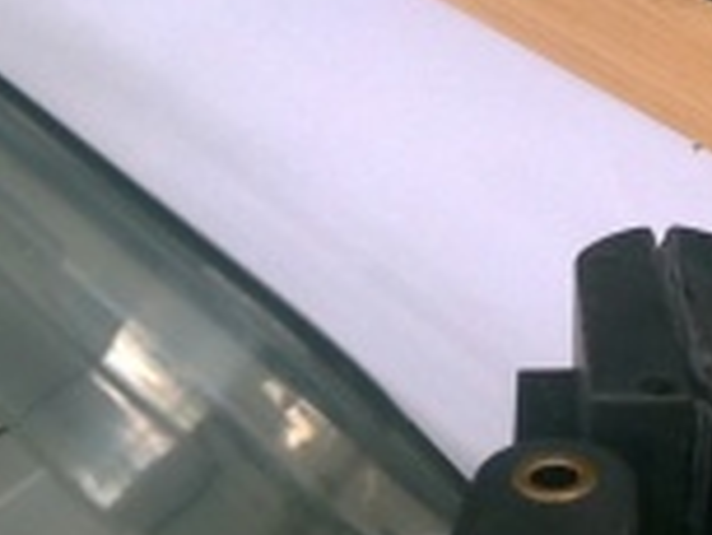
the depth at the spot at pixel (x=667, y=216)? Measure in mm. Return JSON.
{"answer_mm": 276}
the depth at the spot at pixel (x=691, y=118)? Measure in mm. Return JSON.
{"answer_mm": 337}
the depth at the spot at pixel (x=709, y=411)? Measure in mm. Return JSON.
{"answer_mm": 76}
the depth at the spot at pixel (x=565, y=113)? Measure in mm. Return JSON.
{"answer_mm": 309}
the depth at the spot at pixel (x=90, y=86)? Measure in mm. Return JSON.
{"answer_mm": 337}
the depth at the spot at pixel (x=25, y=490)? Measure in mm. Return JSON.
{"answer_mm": 189}
